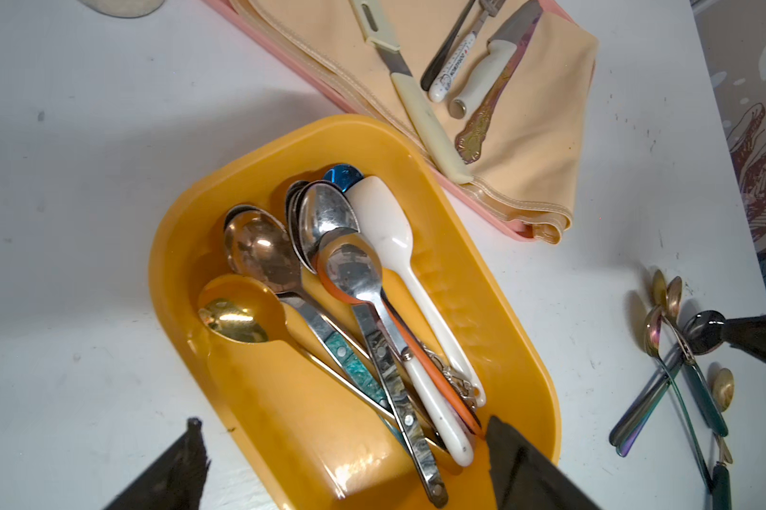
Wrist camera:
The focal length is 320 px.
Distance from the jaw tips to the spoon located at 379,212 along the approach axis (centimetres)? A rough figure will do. 15 centimetres
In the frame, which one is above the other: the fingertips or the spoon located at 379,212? the spoon located at 379,212
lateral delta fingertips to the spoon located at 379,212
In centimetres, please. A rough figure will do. right by 2 centimetres
